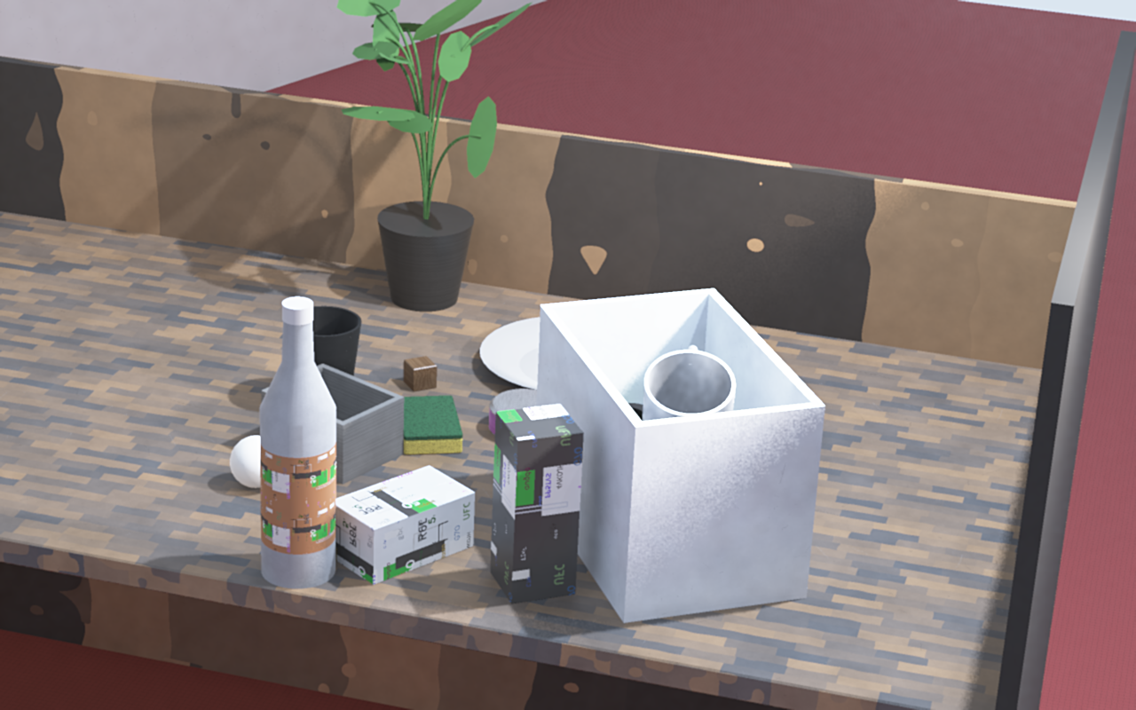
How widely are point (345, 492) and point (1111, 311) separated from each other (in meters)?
2.656

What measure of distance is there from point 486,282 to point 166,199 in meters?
0.457

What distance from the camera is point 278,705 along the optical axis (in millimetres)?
3531

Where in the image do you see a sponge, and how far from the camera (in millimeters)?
(431, 425), 2794 millimeters

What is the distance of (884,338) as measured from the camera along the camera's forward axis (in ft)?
10.192

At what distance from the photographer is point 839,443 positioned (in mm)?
2854

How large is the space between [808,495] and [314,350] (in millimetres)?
649

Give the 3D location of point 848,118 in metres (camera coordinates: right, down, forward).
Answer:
(0.684, -0.576, 5.981)

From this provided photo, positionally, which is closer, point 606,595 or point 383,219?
point 606,595

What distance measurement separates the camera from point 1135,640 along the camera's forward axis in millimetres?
3799

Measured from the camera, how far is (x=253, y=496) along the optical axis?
8.772 feet

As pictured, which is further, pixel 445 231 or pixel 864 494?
pixel 445 231

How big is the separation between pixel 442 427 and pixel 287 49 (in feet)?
11.006

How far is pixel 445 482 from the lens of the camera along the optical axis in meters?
2.583

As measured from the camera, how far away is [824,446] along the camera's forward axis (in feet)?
9.329

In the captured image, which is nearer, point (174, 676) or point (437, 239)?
point (437, 239)

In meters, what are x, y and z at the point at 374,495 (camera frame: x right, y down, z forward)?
(-0.200, 0.146, 2.549)

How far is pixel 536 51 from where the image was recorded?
6351mm
